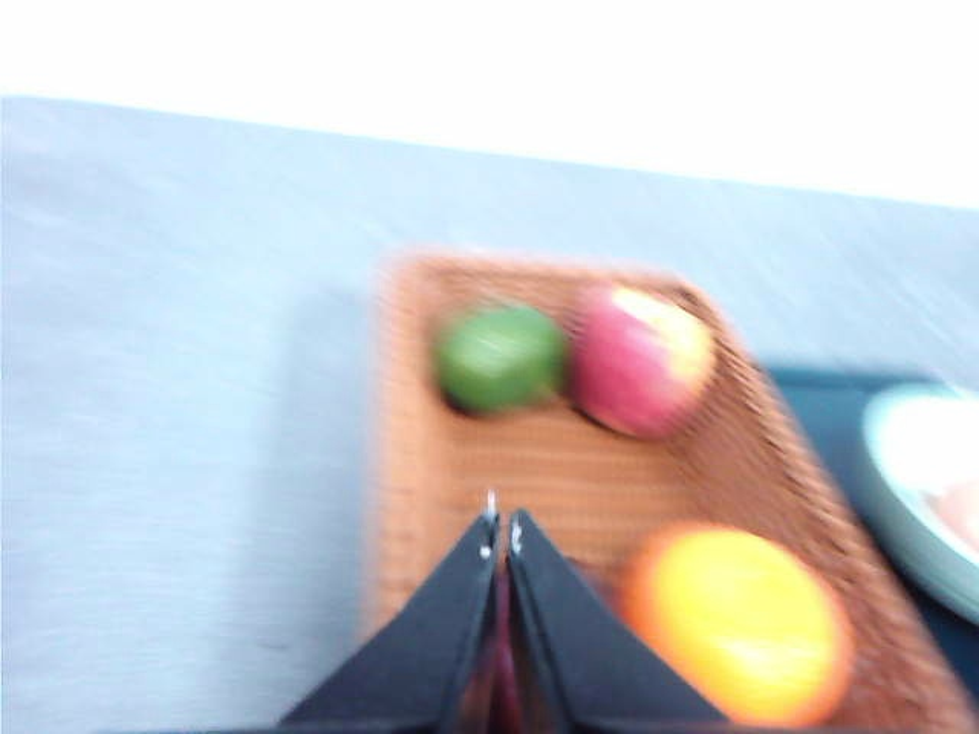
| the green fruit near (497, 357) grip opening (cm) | 7.1 |
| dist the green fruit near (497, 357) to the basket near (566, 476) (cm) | 7.2 |
